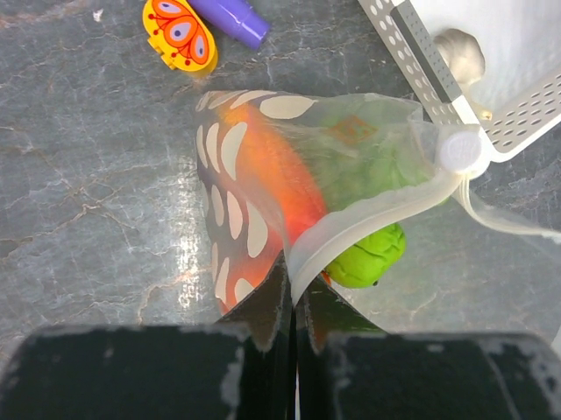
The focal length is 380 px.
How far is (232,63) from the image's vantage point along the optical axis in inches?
13.22

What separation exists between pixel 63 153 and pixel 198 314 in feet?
0.618

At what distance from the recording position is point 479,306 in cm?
39.5

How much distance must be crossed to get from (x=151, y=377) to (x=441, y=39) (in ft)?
1.225

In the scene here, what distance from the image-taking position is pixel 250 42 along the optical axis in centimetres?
31.5

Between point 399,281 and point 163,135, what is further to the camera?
point 399,281

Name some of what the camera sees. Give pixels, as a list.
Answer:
- zipper (379, 211)
- zip-top bag (260, 184)

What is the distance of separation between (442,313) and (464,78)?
0.238 metres

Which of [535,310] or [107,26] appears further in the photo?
[535,310]

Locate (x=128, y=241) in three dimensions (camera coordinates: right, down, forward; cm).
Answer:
(-13.9, 2.9, 35.3)

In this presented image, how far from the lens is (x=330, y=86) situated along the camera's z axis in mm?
346

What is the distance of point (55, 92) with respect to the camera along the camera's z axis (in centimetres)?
32.8

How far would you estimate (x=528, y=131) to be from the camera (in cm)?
29.2

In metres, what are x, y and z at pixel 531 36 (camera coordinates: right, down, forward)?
(0.242, -0.168, 0.350)

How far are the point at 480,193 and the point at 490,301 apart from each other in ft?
0.391

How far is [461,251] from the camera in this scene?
38.3 centimetres

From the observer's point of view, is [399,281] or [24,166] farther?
[399,281]

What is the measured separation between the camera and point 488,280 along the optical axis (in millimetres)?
392
